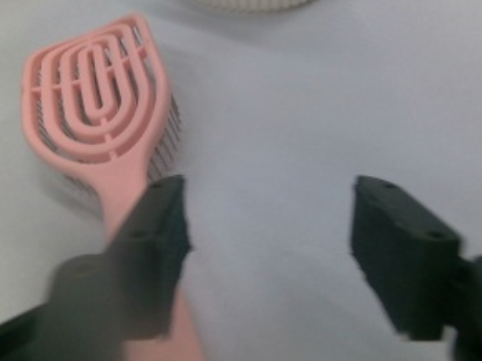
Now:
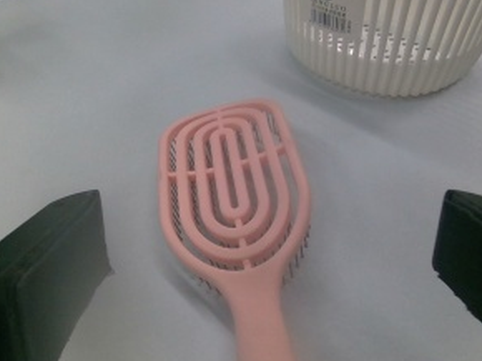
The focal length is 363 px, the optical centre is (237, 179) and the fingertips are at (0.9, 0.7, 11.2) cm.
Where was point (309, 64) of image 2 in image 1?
out of view
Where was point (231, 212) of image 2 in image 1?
[96, 113]
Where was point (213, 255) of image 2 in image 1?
[80, 153]
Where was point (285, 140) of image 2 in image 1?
[146, 44]
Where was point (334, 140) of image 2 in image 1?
[211, 54]
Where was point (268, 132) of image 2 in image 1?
[132, 40]
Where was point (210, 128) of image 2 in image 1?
[78, 48]
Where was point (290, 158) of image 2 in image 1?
[150, 58]
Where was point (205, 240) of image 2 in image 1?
[71, 141]
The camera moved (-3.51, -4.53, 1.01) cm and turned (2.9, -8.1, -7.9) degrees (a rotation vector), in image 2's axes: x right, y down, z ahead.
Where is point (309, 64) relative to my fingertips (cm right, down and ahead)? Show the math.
Same point in image 1: out of view, so can't triangulate
Depth by eye: about 27.6 cm
Right of the camera = (x - centre x) * depth / focal length = (309 - 237) * 27.6 / 363 = 5.5 cm
Down from the camera = (y - centre y) * depth / focal length = (64 - 179) * 27.6 / 363 = -8.7 cm
Offset = (right, down, depth) - fingertips = (5.5, -8.7, 27.6) - (0.9, 0.7, 11.2) = (4.6, -9.4, 16.4) cm
Between the fingers? no
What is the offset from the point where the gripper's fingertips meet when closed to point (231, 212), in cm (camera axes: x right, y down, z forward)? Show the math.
Same point in image 1: (96, 113)
Lens distortion: small
With the camera's turn undone = (96, 113) rotated by (-2.9, 8.1, 7.9) degrees = (162, 120)
Parallax in y = 120 - 212 = -92 px
Pixels from centre = 120 - 179 = -59 px
Depth = (focal length * move down - pixels from centre * move ahead) / parallax = (363 * (-4.53) - (-59) * 1.01) / (-92) = (-1644.39 - (-59.59)) / (-92) = -1584.8 / (-92) = 17.2 cm
Right of the camera = (x - centre x) * depth / focal length = (231 - 237) * 17.2 / 363 = -0.3 cm
Down from the camera = (y - centre y) * depth / focal length = (212 - 179) * 17.2 / 363 = 1.6 cm
Offset = (right, down, depth) - fingertips = (-0.3, 1.6, 17.2) - (0.9, 0.7, 11.2) = (-1.2, 0.9, 6.0) cm
Between the fingers? no
